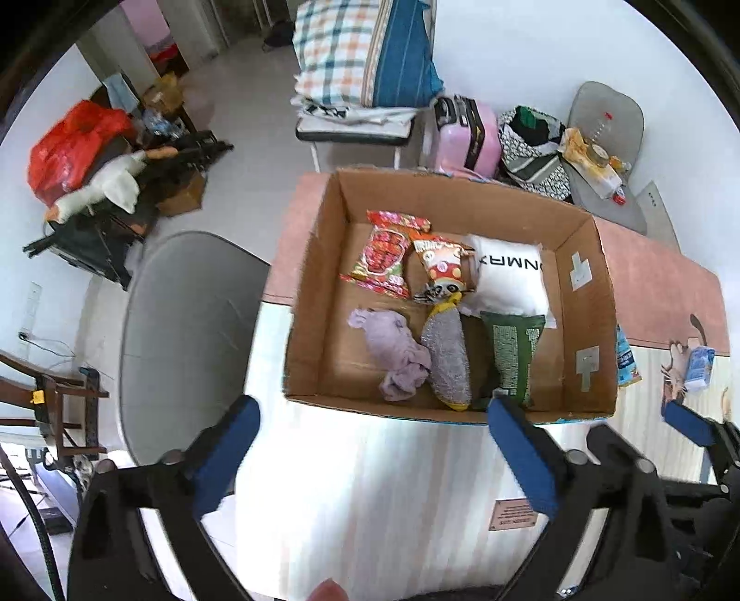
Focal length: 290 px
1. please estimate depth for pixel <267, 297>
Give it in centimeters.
roughly 36.5 centimeters
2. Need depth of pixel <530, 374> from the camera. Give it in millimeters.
roughly 312 millimeters
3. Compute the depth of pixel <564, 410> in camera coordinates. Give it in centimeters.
roughly 28.7 centimeters
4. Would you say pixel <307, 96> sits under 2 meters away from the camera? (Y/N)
Y
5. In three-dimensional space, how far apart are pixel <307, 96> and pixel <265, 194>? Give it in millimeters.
roughly 631 millimeters
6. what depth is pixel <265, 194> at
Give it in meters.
roughly 1.290 meters
